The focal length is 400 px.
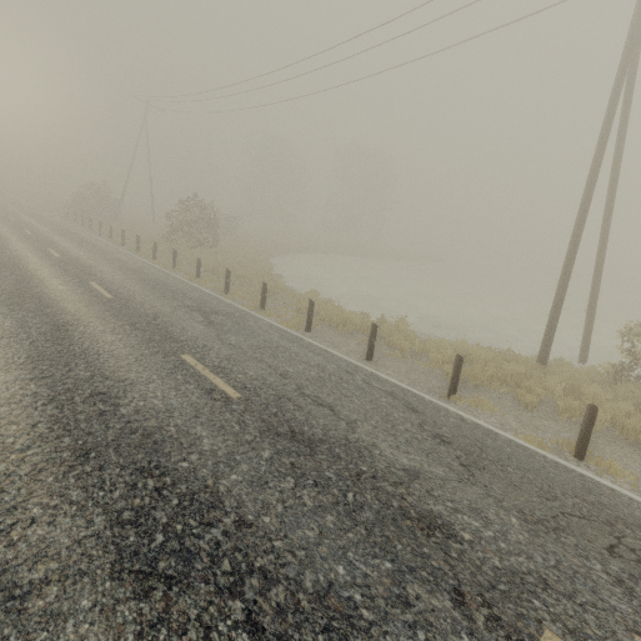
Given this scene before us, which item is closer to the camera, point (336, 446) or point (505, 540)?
point (505, 540)

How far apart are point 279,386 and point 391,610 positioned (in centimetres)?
458

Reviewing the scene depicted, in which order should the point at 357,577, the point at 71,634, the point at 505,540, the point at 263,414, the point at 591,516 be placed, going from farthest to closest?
the point at 263,414
the point at 591,516
the point at 505,540
the point at 357,577
the point at 71,634

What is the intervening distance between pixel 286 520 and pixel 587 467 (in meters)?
5.46

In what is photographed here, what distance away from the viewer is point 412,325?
1632 cm

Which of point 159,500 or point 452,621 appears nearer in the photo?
point 452,621

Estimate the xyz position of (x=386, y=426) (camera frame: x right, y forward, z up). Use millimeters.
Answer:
(1148, 6869, -1786)

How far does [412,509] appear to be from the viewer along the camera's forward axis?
4.95 meters

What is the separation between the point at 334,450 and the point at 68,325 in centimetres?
734

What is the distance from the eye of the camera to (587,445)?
698cm

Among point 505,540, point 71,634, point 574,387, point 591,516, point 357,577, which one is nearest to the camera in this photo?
point 71,634

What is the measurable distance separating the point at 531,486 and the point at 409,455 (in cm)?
177

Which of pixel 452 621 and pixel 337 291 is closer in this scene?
pixel 452 621

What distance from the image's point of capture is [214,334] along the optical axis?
10.4 metres

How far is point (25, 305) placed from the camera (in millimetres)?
10782

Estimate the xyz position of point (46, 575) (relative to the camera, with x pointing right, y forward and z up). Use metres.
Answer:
(-2.38, 3.78, -2.21)

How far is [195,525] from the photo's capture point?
4.40 m

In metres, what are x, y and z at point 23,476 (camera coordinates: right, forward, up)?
(-3.39, 4.90, -1.77)

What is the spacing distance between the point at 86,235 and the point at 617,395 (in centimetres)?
2895

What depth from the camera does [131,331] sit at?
9.75 m

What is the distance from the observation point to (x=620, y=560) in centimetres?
455
